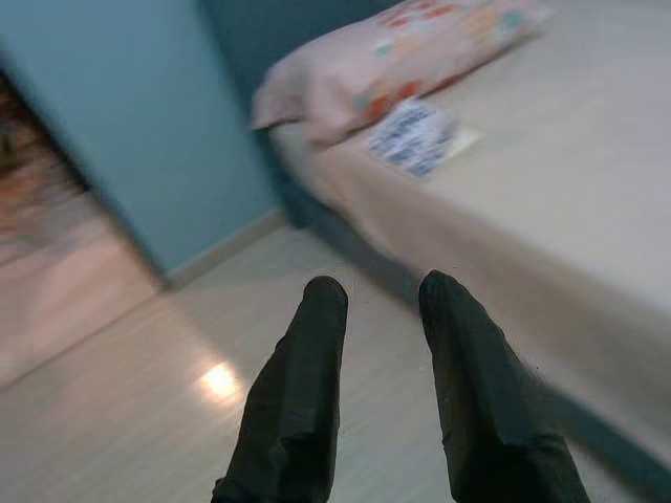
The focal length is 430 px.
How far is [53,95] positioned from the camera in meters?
0.95

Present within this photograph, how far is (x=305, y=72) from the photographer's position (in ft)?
3.00

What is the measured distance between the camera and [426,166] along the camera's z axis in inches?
30.09

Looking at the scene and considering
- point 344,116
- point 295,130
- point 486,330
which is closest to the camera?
point 486,330

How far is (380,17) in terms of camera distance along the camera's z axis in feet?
3.12

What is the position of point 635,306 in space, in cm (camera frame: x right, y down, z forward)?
(33.9, 6.2, 48.7)

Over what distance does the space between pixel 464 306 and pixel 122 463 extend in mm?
1094

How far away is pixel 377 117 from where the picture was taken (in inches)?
36.34

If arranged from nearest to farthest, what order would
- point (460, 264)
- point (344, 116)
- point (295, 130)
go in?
point (460, 264), point (344, 116), point (295, 130)

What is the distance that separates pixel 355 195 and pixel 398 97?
0.766 ft

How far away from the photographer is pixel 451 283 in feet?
0.33

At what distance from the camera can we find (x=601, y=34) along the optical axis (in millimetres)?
957

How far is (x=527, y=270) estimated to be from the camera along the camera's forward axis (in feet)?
1.92

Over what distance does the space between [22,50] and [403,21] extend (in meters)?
0.81

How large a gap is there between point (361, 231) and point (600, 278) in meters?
0.49

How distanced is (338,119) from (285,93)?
0.20 meters

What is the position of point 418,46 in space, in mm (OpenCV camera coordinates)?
(165, -430, 890)

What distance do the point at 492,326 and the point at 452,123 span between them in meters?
0.79

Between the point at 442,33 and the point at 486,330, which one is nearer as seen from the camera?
the point at 486,330

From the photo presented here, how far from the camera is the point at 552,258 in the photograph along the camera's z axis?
56.3cm

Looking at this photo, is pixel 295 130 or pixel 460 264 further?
pixel 295 130

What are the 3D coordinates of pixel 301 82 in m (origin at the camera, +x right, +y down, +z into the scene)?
(-0.084, -0.373, 0.937)
